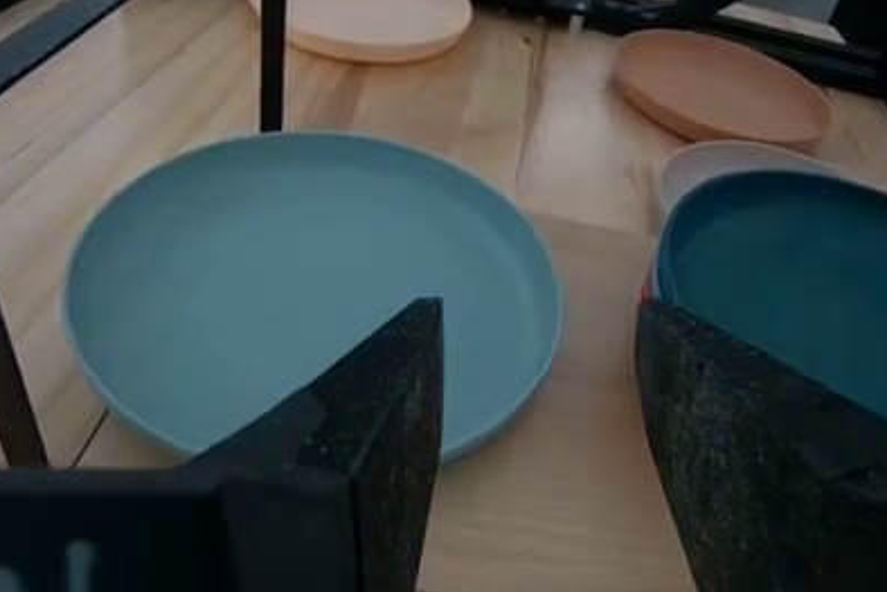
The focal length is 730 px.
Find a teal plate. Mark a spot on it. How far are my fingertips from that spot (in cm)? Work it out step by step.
Where the fingertips would meet: pixel (552, 339), depth ≈ 11.0 cm
Teal plate: pixel (278, 239), depth ≈ 31.0 cm
Ahead = object depth - fingertip depth = 31.0 - 11.0 = 20.0 cm
Right of the fingertips ≈ -9.8 cm
Down from the fingertips ≈ -0.7 cm
Total distance = sqrt(ahead^2 + right^2 + down^2) = sqrt(20.0^2 + (-9.8)^2 + (-0.7)^2) = 22.3 cm
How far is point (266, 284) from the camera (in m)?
0.288
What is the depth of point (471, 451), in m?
0.242
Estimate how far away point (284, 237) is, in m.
0.312
